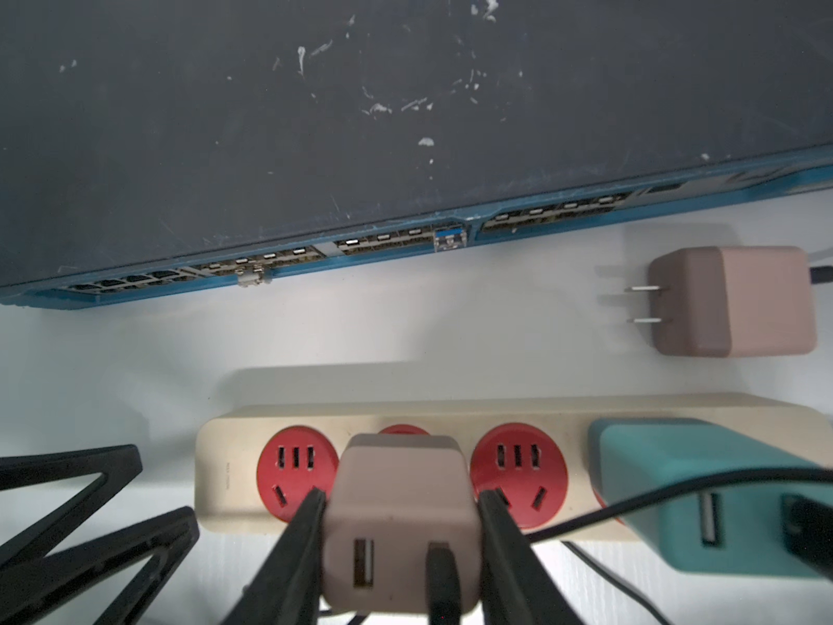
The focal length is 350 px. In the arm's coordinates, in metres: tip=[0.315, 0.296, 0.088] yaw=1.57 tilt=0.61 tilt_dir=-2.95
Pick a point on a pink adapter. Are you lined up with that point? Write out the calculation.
Pink adapter: pixel (395, 540)
Going straight down, the gripper lands at: (401, 507)
Offset right in the image ~ 0.000 m
Offset up in the image ~ -0.003 m
Image right, in the arm's axes = (cos(yaw), sin(yaw)) = (cos(1.57), sin(1.57)) = (0.001, 1.000)
Image up, in the arm's axes = (-sin(yaw), cos(yaw)) = (-1.000, 0.001)
Move = offset right * image right + offset up * image up = 0.000 * (0.001, 1.000) + (-0.003) * (-1.000, 0.001) = (0.003, 0.000) m
New position = tip + move = (0.315, 0.296) + (0.003, 0.000) = (0.318, 0.296) m
Length of the move = sqrt(0.003**2 + 0.000**2) = 0.003 m
Lined up (within 0.02 m)? 0.003 < 0.02, so yes
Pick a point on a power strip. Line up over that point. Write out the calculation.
Power strip: pixel (449, 417)
Going straight down, the gripper lands at: (401, 507)
Offset right in the image ~ 0.013 m
Offset up in the image ~ 0.015 m
Image right, in the arm's axes = (cos(yaw), sin(yaw)) = (cos(1.57), sin(1.57)) = (0.001, 1.000)
Image up, in the arm's axes = (-sin(yaw), cos(yaw)) = (-1.000, 0.001)
Move = offset right * image right + offset up * image up = 0.013 * (0.001, 1.000) + 0.015 * (-1.000, 0.001) = (-0.015, 0.013) m
New position = tip + move = (0.315, 0.296) + (-0.015, 0.013) = (0.300, 0.309) m
Length of the move = sqrt((-0.015)**2 + 0.013**2) = 0.01985 m
Lined up already (within 0.02 m)? 0.01985 < 0.02, so yes
